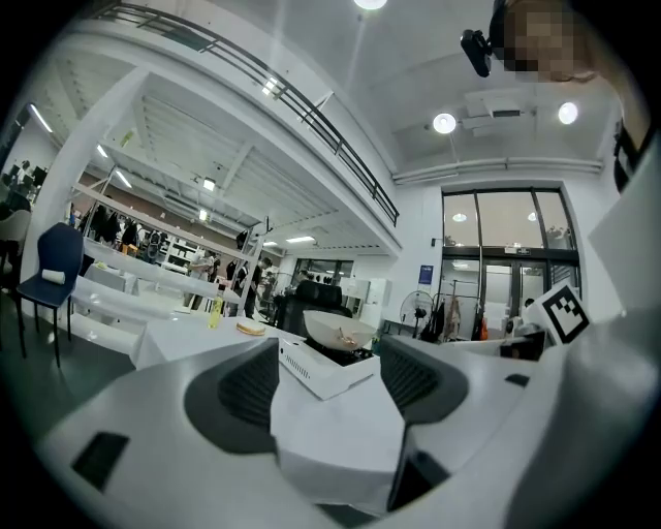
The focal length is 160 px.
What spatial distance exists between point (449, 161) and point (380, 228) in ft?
10.751

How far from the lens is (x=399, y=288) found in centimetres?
369.4

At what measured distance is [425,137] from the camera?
3304mm

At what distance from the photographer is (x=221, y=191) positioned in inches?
106.43

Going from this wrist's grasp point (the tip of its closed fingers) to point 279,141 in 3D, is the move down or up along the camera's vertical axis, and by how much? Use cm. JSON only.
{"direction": "up", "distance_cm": 144.6}

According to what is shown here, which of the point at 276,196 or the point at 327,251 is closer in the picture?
the point at 276,196

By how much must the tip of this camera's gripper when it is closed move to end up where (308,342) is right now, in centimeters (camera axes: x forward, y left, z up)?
(47.8, 10.2, -26.2)

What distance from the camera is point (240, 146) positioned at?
173.6 centimetres

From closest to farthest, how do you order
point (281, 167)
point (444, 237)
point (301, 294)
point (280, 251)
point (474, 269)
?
point (301, 294) → point (281, 167) → point (474, 269) → point (444, 237) → point (280, 251)

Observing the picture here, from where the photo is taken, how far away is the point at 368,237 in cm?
328.3

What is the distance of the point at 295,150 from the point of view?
5.289 feet

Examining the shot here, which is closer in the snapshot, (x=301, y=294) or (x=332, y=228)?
(x=301, y=294)

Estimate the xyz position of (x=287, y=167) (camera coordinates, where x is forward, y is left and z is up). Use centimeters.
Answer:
(177.1, 55.9, 123.1)

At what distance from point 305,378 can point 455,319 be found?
3659 millimetres

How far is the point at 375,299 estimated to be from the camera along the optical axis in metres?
3.626

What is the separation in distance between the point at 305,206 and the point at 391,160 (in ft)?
9.577

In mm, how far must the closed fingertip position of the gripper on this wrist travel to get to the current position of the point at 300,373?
436

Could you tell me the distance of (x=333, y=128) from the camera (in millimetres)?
2252

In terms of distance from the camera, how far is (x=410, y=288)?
3507 millimetres

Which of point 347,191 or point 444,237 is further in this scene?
point 444,237

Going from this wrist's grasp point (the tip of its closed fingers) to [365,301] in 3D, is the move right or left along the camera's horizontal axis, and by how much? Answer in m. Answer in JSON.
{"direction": "right", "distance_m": 0.822}

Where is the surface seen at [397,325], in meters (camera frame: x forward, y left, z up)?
(3.408, -1.552, -1.464)

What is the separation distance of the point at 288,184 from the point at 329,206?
881 millimetres

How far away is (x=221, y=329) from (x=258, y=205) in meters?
3.668

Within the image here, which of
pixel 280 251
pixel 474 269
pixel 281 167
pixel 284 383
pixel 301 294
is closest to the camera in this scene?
pixel 284 383

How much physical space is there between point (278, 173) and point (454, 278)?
426.4 centimetres

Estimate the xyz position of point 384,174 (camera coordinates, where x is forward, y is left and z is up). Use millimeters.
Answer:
(4002, -1525, 2596)
